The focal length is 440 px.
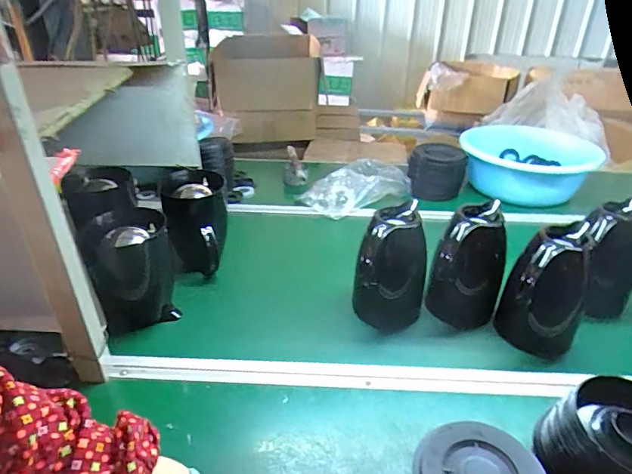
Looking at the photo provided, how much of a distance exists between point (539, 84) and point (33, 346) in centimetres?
213.9

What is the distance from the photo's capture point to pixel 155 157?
1078 mm

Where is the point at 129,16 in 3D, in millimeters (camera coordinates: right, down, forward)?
(-652, -774, 1529)

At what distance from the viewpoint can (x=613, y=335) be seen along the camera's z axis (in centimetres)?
79.7

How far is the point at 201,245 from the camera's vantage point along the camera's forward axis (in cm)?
88.4

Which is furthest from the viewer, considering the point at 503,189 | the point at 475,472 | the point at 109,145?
the point at 503,189

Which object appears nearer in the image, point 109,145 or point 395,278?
point 395,278

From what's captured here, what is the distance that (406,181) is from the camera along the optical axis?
3.968 feet

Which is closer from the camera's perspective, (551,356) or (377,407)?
(377,407)

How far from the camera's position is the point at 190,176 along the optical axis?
34.54 inches

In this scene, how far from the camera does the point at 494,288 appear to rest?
2.717 ft

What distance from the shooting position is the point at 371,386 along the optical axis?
0.679m

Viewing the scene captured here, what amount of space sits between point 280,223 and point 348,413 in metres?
0.588

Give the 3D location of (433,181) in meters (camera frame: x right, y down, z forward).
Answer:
(0.332, -0.157, 1.235)

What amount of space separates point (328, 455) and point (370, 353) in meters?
0.222

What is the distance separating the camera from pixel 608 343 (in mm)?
782

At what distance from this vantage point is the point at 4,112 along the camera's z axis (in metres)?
0.465

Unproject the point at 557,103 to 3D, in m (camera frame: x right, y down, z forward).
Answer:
(1.024, -0.566, 1.852)

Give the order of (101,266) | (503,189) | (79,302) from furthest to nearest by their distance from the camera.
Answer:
(503,189) > (101,266) > (79,302)

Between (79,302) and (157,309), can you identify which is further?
(157,309)

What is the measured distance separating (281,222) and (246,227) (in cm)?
9.4

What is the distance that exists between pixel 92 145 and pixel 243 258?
1.532ft

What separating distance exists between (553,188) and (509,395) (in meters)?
0.758
